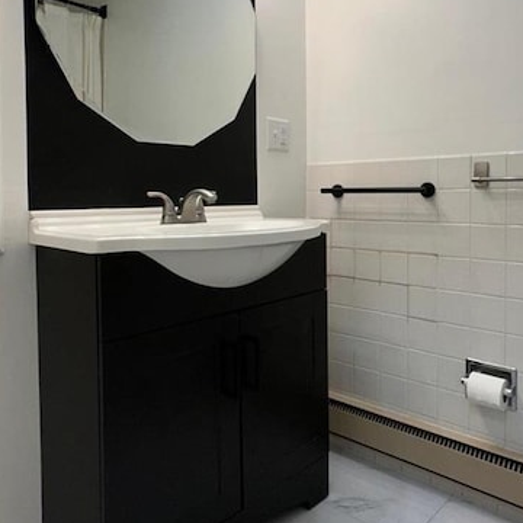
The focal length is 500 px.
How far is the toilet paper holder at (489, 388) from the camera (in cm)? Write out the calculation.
Edges: (461, 384), (517, 384)
Actual size: about 16.6 cm
Size in pixels = 517 - 461 = 56 px
Distance from the camera = focal length * actual size / size in pixels = 500 * 16.6 / 56 = 148.2 cm
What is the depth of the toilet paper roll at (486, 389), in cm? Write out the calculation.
Edges: (463, 382), (510, 394)
Actual size: about 14.2 cm
Size in pixels = sqrt((510 - 463)^2 + (394 - 382)^2) = 49 px
Distance from the camera = focal length * actual size / size in pixels = 500 * 14.2 / 49 = 144.9 cm
